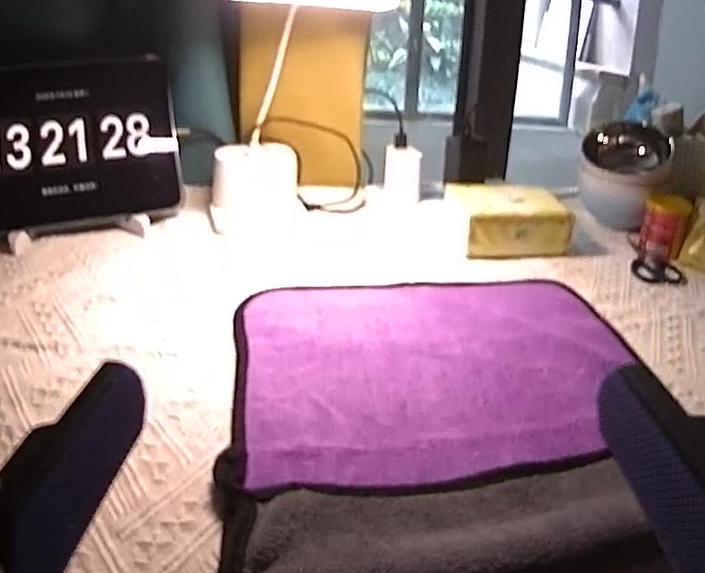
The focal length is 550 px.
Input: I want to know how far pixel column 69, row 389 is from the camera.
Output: Somewhere near 32.7 centimeters.
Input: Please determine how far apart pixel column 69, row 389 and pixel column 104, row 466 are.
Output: Roughly 27.5 centimeters in a straight line.
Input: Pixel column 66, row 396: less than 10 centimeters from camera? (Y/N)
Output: N
